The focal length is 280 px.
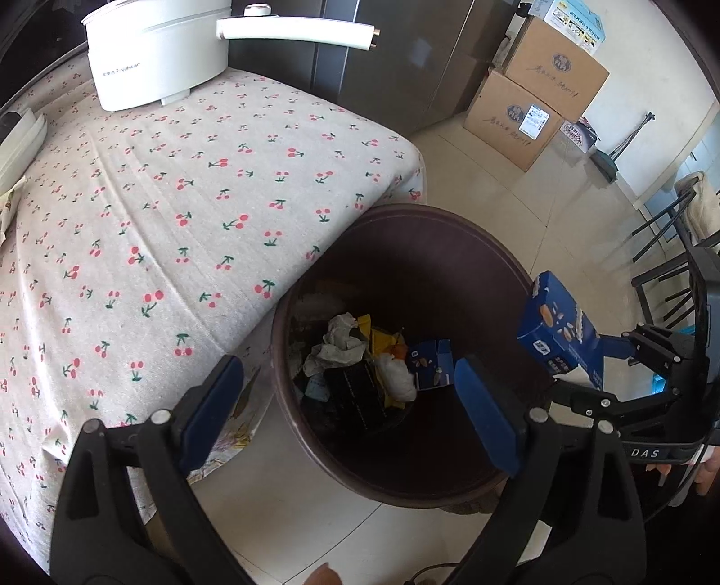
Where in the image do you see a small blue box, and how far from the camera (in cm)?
(432, 365), 37.4 cm

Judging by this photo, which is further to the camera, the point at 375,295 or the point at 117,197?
the point at 375,295

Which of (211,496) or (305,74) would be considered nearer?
(211,496)

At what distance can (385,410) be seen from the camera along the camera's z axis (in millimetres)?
368

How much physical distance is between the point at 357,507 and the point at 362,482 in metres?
0.324

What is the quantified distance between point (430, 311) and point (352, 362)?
12.9 cm

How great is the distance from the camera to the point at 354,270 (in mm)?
312

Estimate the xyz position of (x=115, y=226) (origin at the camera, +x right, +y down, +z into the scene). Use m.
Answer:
(-0.178, -0.044, 0.153)

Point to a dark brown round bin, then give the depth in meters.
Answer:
[509, 266], 0.248 meters

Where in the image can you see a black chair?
(661,271)

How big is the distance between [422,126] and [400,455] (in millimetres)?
843

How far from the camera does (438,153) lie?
2.516ft

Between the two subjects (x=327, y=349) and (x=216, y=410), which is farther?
(x=327, y=349)

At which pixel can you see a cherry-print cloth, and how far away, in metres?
(180, 203), 0.172 metres

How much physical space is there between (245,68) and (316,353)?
2.049 feet

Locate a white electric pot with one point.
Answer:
(153, 54)

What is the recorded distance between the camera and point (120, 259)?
141 millimetres

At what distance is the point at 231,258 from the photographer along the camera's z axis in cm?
15.6

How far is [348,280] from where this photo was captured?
0.330m

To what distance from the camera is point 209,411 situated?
7.5cm

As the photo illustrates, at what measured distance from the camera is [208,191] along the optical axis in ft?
0.595

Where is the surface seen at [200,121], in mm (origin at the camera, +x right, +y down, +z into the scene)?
(-159, -175, 230)
